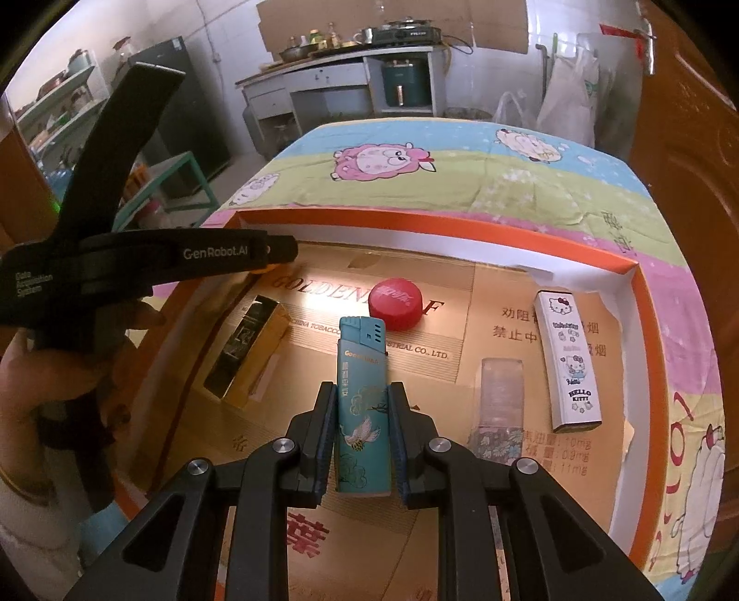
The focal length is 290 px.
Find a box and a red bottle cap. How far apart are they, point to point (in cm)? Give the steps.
Box: pixel (416, 221), depth ≈ 16.6 cm
Red bottle cap: pixel (396, 303), depth ≈ 15.0 cm
Difference in the image plane ≈ 5.4 cm
Depth difference = 16.6 - 15.0 = 1.6 cm
Distance = sqrt(difference in the image plane^2 + depth difference^2) = sqrt(5.4^2 + 1.6^2) = 5.6 cm
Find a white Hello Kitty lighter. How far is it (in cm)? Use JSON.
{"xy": [568, 361], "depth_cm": 11.2}
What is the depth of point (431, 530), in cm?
9.6
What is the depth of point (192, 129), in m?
1.747
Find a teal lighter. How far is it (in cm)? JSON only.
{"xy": [361, 402], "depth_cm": 11.7}
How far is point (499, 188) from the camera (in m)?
0.222
